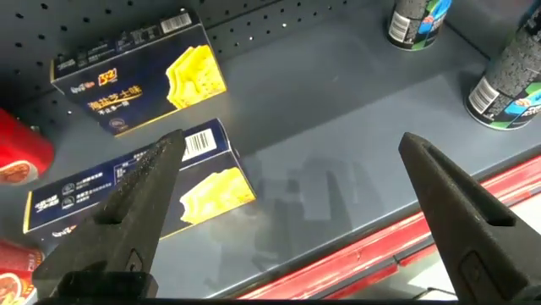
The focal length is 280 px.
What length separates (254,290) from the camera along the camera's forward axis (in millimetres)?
257

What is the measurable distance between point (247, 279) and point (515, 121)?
0.312 m

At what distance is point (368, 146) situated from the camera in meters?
0.313

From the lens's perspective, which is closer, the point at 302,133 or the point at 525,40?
the point at 525,40

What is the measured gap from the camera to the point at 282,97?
36.0cm

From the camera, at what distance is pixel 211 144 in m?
0.209

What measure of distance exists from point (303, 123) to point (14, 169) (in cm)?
33.1

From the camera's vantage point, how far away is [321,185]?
297 mm

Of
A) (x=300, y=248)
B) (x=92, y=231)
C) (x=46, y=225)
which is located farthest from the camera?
(x=300, y=248)

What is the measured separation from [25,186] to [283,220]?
0.314 meters

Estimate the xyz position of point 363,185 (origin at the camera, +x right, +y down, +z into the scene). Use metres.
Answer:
(0.093, 0.031, 0.292)

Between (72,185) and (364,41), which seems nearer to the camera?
(72,185)

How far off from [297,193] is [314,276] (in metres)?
0.081

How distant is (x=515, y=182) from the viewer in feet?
0.935

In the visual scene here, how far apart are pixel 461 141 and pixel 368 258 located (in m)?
0.160

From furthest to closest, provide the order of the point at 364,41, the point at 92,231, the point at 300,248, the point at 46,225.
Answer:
1. the point at 364,41
2. the point at 300,248
3. the point at 46,225
4. the point at 92,231

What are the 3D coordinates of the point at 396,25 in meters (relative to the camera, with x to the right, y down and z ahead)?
(0.154, -0.163, 0.355)

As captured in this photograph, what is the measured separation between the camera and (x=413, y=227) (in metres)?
0.278

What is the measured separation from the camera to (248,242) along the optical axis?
27.6 centimetres

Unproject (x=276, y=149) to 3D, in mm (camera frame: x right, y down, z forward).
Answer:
(4, -7, 324)

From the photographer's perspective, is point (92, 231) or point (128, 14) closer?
point (92, 231)

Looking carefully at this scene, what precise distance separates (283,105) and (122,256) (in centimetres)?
29.9

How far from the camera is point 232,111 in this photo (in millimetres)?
358
